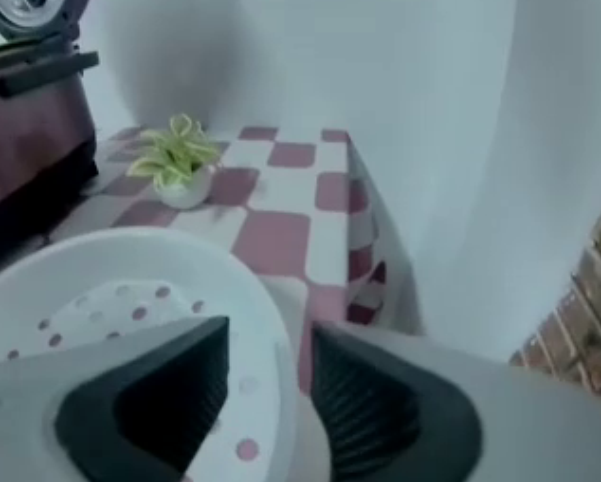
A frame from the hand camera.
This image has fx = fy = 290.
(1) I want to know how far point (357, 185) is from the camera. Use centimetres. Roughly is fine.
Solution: 49
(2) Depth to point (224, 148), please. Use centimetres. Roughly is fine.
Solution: 41
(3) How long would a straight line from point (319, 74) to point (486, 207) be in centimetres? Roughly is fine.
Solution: 31
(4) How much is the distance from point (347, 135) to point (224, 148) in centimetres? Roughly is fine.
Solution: 20
